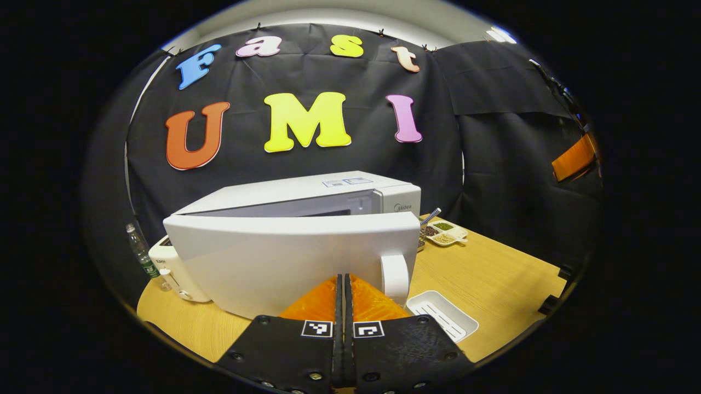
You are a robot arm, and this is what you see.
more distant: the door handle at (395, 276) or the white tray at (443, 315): The white tray
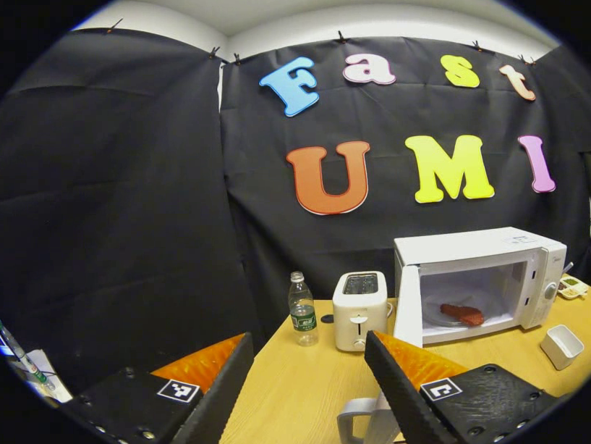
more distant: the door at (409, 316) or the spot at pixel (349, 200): The spot at pixel (349, 200)
